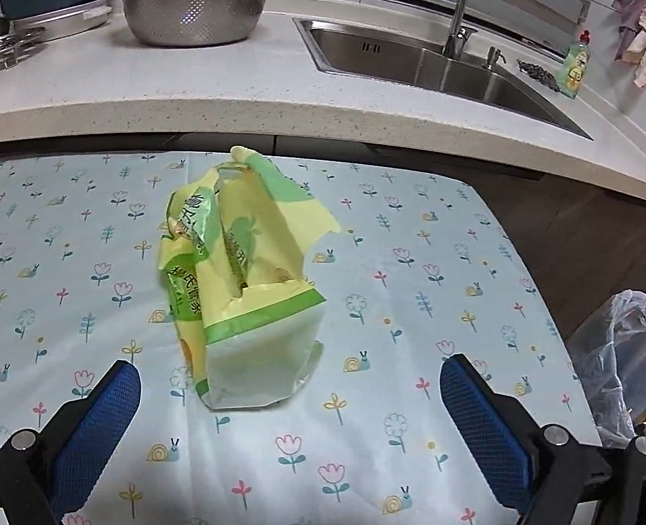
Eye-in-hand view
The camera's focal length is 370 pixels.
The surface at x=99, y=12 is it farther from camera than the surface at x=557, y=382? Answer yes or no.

yes

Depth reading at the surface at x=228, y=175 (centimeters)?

23.3cm

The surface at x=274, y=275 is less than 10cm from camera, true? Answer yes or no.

no

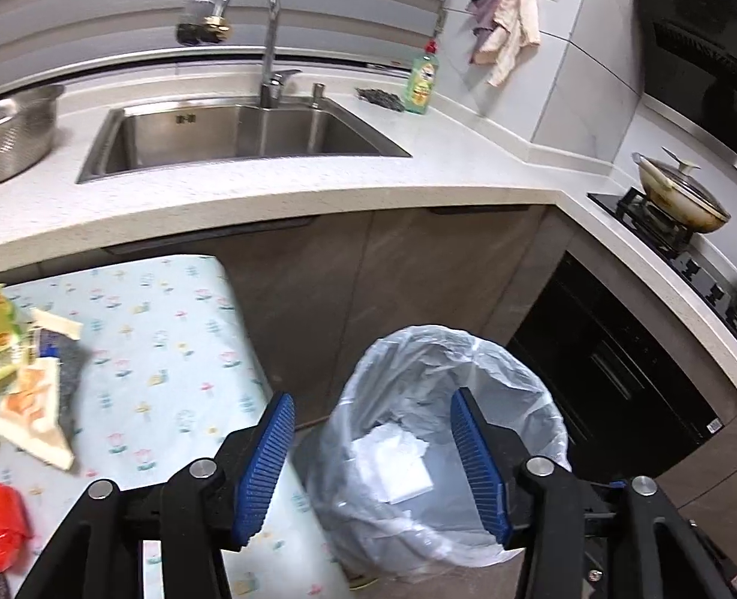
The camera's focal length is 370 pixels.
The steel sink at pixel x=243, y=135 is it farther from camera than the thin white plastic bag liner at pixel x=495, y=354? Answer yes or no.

yes

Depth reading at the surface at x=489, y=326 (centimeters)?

108.8cm

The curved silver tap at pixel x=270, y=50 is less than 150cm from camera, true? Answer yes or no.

yes

